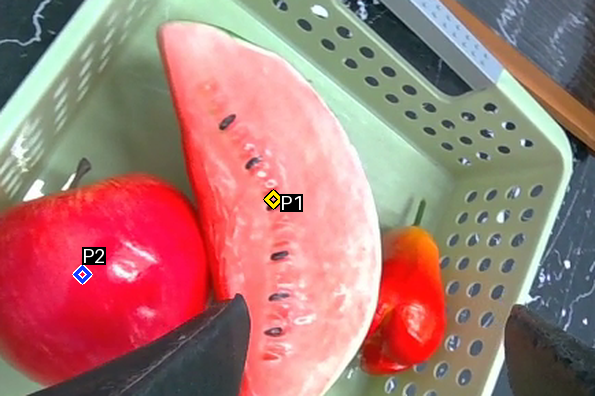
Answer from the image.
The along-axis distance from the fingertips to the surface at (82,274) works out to 0.014 m.
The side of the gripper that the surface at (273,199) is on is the left.
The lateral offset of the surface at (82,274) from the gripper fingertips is 0.087 m to the left.
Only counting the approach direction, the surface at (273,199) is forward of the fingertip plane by 0.061 m.
